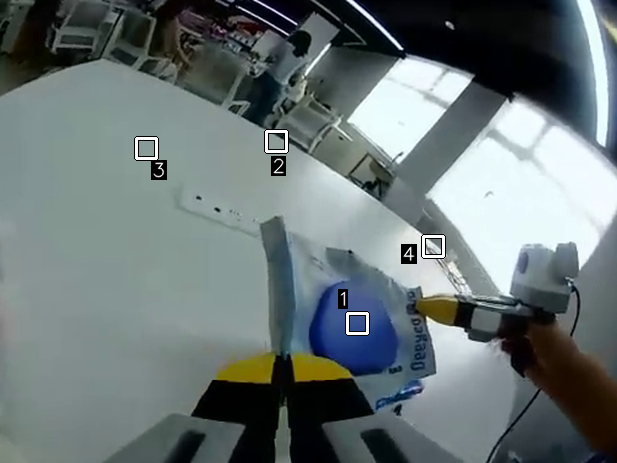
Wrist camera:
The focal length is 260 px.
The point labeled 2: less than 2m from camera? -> yes
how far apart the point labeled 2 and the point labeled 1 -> roughly 0.779m
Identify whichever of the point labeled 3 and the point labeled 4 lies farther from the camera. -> the point labeled 4
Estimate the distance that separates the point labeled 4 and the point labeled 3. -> roughly 1.579m
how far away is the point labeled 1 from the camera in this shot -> roughly 0.177m
